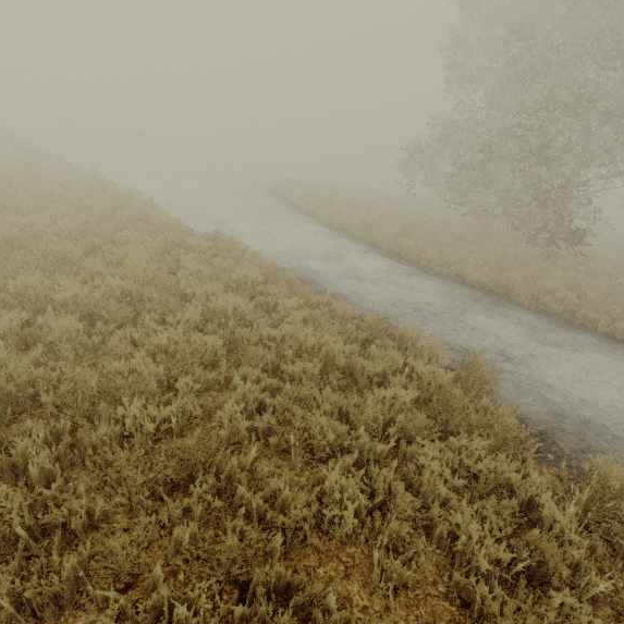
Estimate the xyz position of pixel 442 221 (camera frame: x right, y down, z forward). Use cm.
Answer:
(772, -539, 2044)

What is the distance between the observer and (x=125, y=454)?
115 inches

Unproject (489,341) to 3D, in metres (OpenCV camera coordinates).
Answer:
(4.06, 0.65, 8.01)

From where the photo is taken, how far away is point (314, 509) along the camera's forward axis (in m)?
3.13

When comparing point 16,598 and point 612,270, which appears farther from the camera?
point 612,270

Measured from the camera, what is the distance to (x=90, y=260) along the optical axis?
21.4ft

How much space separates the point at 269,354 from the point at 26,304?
3889 millimetres

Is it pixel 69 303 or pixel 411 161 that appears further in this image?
pixel 411 161

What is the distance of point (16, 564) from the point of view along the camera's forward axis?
8.16 ft

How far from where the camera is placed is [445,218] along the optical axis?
23.6 meters

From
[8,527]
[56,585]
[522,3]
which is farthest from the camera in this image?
[522,3]

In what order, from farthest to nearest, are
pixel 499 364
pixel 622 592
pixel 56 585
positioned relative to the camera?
pixel 499 364, pixel 622 592, pixel 56 585

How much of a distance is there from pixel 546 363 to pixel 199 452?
7.38m

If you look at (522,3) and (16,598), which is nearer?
(16,598)

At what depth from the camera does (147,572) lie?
280cm

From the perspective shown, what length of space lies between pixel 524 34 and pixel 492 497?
54.2 feet

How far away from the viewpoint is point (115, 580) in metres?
2.72

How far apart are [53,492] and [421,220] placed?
833 inches

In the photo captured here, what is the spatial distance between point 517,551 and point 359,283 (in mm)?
7425

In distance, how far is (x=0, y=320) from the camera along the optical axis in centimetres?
453
